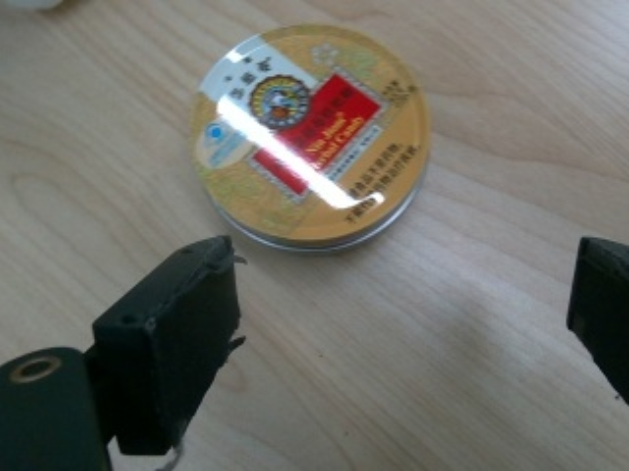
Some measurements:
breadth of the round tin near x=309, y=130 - 0.067 meters.
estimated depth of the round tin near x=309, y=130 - 0.121 meters.
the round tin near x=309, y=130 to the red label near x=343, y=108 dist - 0.012 meters.
